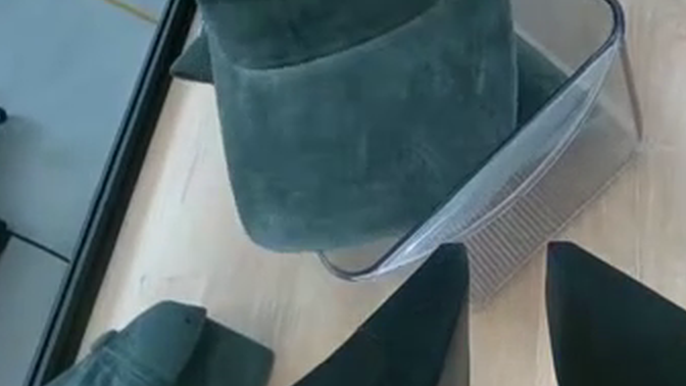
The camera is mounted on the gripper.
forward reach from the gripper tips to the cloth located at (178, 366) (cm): 18.8
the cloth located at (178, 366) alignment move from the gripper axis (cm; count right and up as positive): -14.5, -16.8
